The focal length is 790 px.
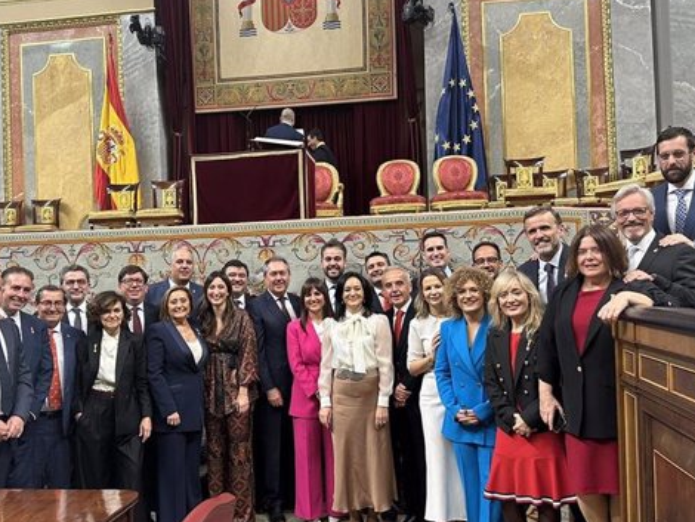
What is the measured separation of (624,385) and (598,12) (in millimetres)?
7087

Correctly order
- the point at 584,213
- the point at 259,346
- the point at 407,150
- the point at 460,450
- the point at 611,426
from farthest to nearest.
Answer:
the point at 407,150 → the point at 584,213 → the point at 259,346 → the point at 460,450 → the point at 611,426

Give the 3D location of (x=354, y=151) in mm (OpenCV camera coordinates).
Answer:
(75, -1312, 9577)

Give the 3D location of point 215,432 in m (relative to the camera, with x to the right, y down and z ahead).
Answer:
(-0.72, 0.94, 4.29)

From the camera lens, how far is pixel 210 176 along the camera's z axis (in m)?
6.23

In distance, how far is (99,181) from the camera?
883cm

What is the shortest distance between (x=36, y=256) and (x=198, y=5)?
4.87m

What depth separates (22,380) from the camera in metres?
3.46

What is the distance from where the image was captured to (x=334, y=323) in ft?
13.7

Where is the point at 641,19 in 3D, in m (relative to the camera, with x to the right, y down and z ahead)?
(3.09, -2.55, 8.62)

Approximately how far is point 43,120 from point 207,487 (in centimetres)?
655

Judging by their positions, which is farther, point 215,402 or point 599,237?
point 215,402

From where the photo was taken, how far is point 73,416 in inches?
151

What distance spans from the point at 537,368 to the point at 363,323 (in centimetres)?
121

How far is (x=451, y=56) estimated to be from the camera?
339 inches

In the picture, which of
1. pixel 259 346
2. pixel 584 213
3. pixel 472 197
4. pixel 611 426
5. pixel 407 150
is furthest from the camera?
pixel 407 150

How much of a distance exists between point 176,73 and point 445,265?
5.72m

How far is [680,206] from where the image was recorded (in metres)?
3.19

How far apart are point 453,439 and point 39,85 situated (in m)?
7.83

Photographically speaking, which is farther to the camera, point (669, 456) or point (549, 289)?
point (549, 289)

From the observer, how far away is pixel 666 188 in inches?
128

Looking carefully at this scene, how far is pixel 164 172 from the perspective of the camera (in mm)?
9318

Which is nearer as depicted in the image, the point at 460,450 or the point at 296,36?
the point at 460,450
